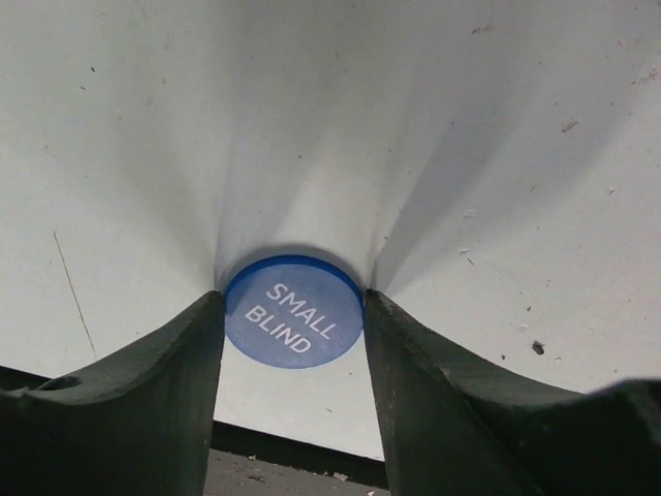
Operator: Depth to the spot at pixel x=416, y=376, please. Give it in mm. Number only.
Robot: 84
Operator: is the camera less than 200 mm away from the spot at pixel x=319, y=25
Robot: Yes.
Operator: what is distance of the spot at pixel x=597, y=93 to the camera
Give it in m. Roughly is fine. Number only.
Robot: 0.12
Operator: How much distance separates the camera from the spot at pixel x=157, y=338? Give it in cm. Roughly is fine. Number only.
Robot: 10
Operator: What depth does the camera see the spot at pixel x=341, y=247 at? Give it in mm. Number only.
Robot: 140
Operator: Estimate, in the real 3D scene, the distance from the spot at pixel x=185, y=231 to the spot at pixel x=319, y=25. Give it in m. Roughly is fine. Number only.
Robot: 0.07
